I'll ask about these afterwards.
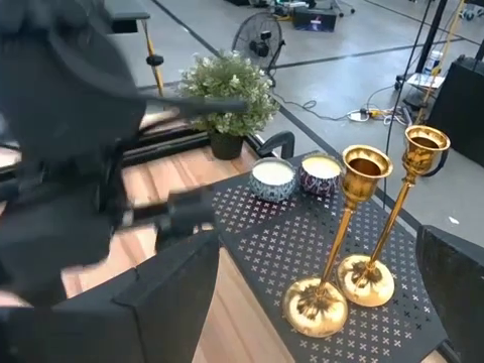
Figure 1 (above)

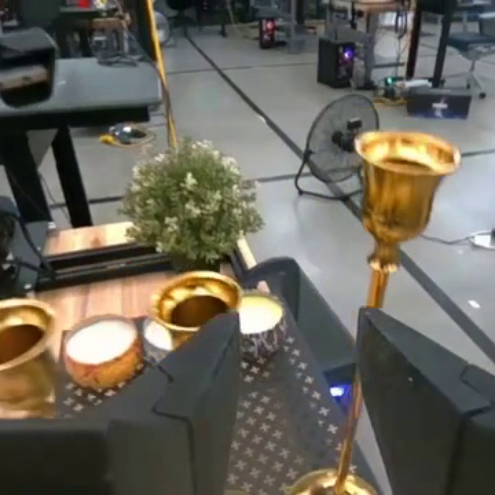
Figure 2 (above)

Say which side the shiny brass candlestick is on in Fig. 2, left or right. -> left
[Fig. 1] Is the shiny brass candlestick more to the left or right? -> right
